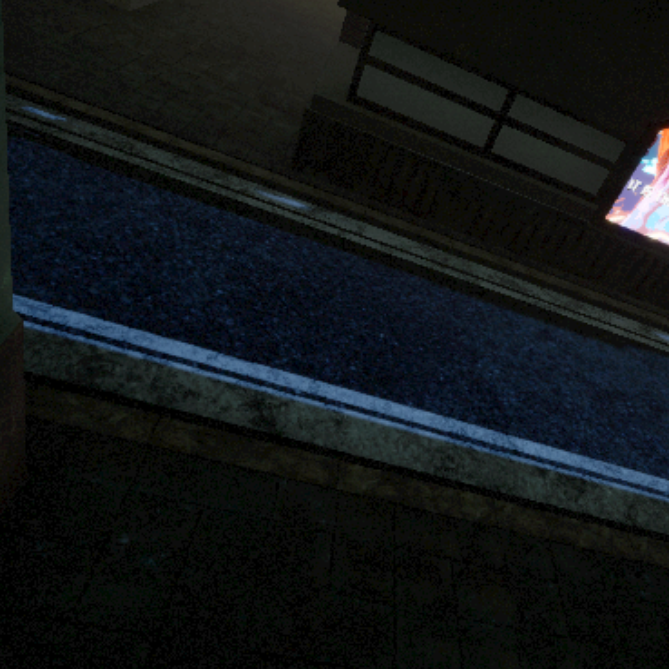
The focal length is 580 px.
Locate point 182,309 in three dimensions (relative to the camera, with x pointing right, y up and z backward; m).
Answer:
(-1.24, 0.19, -5.11)

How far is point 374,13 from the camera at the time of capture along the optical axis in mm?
7118

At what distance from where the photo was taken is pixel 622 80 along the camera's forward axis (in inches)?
281

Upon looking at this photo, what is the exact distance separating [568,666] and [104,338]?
3934 mm

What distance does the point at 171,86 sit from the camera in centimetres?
918

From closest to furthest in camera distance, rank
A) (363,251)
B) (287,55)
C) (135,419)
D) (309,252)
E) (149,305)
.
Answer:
(135,419)
(149,305)
(309,252)
(363,251)
(287,55)

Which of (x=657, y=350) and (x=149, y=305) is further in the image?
(x=657, y=350)

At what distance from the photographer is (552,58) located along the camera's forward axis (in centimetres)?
712

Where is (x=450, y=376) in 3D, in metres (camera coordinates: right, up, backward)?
(1.13, -0.41, -5.51)

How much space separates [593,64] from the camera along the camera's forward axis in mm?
7091

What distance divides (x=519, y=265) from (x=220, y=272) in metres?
4.53

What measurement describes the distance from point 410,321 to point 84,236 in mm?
3091

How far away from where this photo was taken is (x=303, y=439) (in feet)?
14.2

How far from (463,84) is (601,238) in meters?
2.92

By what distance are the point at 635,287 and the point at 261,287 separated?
6075 mm

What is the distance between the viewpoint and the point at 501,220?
8249mm

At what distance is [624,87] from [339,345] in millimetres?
5159

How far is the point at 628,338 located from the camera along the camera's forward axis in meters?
7.54

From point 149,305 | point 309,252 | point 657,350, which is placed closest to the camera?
point 149,305

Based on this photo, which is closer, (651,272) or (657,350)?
(657,350)

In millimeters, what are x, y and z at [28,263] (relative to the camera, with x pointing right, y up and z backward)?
(-2358, 526, -4999)

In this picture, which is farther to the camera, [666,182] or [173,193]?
[666,182]

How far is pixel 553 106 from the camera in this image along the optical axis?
7.65m
